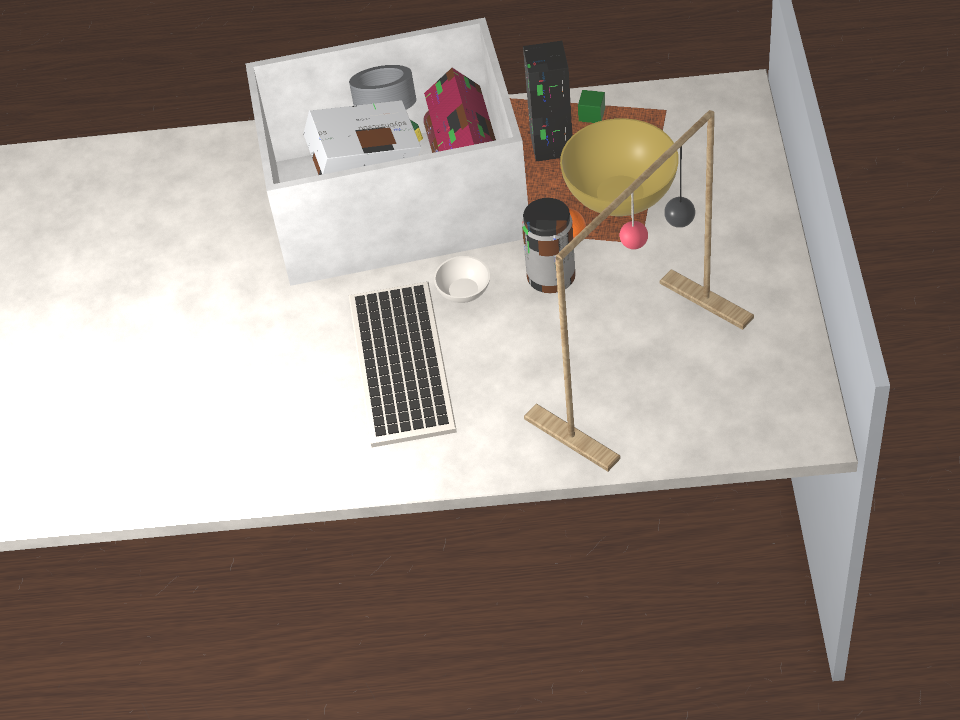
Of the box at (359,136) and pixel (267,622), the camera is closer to the box at (359,136).
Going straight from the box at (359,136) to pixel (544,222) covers 32cm.
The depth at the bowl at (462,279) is 287cm.
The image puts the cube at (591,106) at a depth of 305cm.
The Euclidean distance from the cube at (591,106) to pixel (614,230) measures 26cm.
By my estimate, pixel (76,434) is 274cm from the camera.
